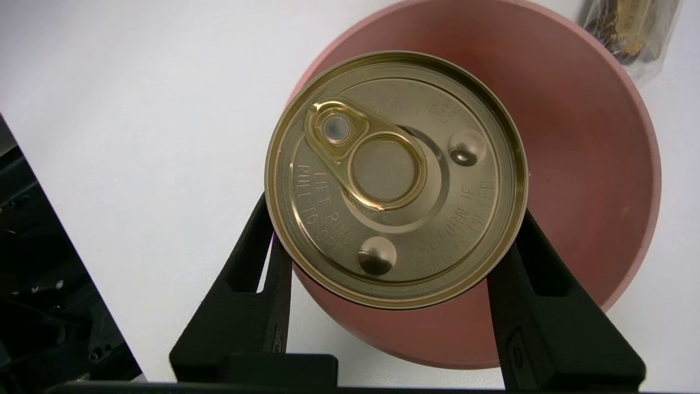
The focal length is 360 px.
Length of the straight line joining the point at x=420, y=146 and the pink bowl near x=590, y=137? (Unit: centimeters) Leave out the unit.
10.5

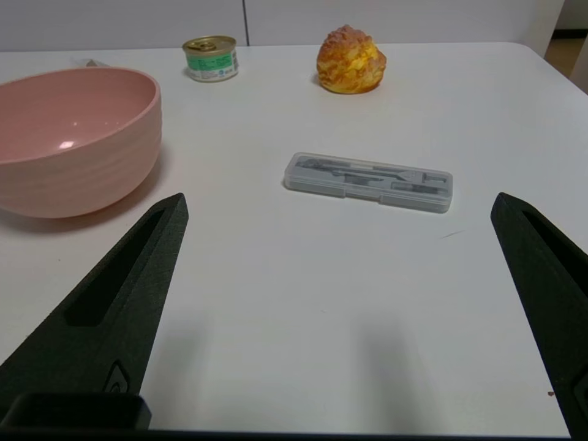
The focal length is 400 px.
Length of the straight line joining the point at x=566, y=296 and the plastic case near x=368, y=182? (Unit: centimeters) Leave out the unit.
22.8

